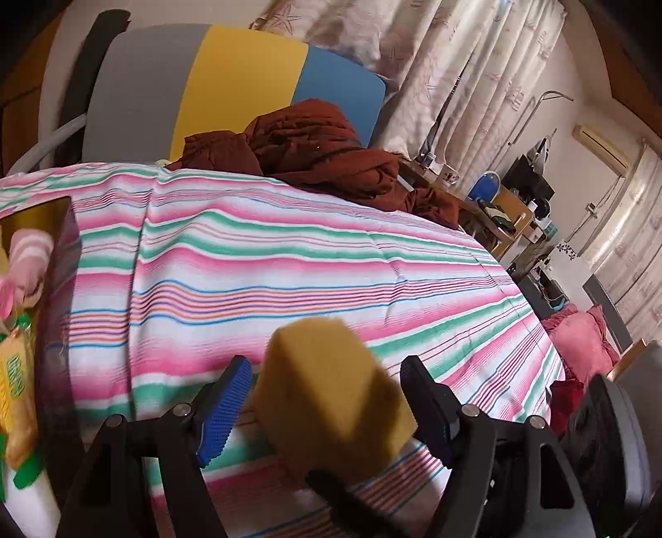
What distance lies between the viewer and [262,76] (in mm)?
610

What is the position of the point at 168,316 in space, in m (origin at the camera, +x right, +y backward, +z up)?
(-0.106, -0.148, -0.019)

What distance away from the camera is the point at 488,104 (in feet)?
3.055

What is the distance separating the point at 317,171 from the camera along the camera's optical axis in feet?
1.231

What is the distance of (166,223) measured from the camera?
22.5 cm

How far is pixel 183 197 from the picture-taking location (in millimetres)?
266

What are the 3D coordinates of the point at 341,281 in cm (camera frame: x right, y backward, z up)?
(1.7, -28.3, 0.8)

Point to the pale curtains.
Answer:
[476, 83]

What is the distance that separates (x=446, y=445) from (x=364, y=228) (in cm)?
36.9

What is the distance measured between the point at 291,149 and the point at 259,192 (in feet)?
0.399

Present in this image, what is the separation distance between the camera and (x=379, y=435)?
0.310 feet

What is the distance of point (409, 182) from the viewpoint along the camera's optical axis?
0.966 metres

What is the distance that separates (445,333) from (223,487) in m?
0.293

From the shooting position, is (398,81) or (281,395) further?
(398,81)

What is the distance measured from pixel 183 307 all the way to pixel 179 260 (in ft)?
0.143

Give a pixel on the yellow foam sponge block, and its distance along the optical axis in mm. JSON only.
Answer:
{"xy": [331, 397], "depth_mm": 100}

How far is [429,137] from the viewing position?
117.4 cm

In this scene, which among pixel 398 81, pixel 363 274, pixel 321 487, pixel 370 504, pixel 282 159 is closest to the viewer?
pixel 321 487

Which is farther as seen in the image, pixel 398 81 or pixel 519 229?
pixel 519 229
